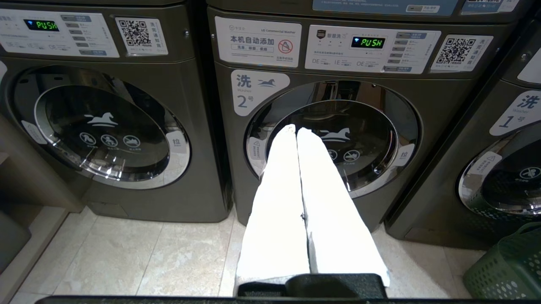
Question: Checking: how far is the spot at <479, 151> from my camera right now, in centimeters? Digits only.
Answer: 81.3

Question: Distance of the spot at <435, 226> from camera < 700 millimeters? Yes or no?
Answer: No.

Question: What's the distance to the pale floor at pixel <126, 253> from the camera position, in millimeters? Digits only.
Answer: 1235

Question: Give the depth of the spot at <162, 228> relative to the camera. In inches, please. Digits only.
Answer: 51.9

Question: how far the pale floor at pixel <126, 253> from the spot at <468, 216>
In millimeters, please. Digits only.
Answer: 1426

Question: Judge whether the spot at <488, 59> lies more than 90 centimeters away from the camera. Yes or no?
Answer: No.

